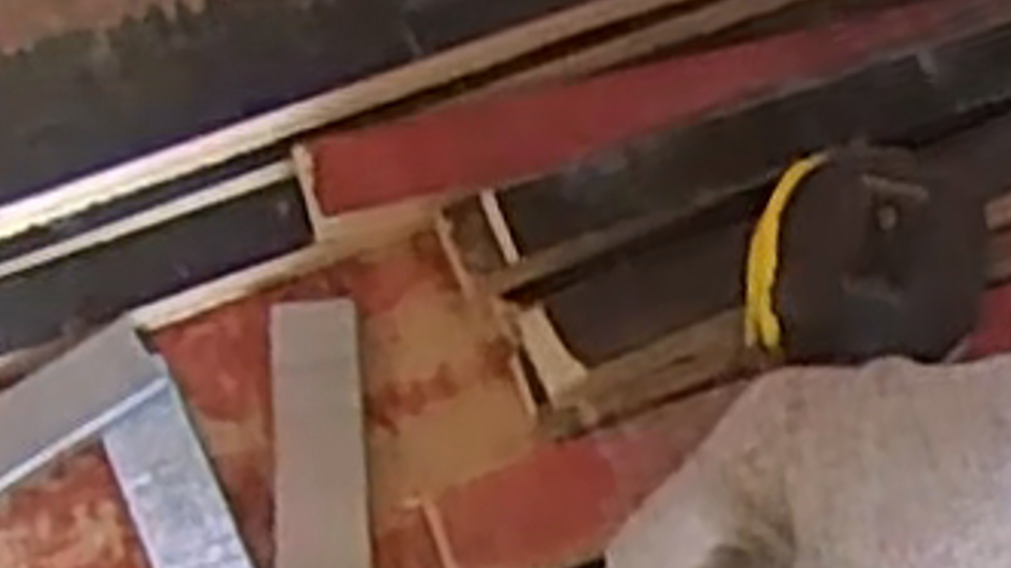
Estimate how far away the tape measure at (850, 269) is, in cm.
53.9
